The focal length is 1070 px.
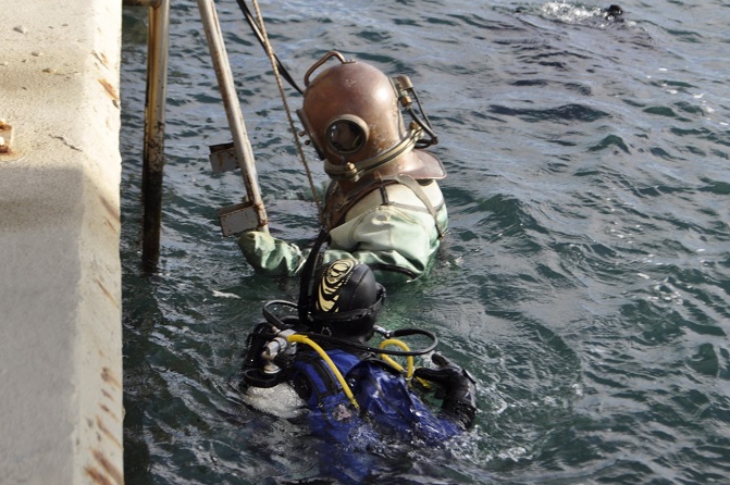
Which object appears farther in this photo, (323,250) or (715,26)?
(715,26)

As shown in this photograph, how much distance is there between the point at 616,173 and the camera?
771 centimetres

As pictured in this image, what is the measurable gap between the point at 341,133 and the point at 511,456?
199 cm

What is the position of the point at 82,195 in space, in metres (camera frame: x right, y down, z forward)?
(-1.06, -0.18, 4.01)

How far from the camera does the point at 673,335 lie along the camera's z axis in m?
5.67

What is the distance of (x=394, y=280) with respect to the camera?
5.47 meters

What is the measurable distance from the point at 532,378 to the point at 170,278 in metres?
2.10

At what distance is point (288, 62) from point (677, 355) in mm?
5293

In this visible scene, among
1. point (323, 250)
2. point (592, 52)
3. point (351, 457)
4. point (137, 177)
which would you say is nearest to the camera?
point (351, 457)

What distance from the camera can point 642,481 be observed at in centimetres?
443

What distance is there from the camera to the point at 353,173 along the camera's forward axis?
5706 mm

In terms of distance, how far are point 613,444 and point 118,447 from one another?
2.46 meters

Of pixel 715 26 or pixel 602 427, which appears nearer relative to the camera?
pixel 602 427

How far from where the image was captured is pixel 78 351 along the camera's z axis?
10.4ft

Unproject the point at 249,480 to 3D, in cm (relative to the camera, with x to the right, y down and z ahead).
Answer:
(-46, 95, 426)

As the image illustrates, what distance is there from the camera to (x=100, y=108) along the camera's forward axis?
479cm

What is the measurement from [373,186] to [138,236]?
1707 millimetres

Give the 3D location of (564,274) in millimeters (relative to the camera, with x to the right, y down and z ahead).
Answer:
(1166, 188, 6297)

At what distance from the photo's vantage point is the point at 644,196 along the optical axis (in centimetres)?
740

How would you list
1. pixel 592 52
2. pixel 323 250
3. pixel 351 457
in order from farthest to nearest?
pixel 592 52
pixel 323 250
pixel 351 457

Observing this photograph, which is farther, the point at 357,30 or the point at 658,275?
the point at 357,30

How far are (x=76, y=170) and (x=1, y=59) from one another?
49.4 inches

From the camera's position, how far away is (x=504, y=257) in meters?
6.48
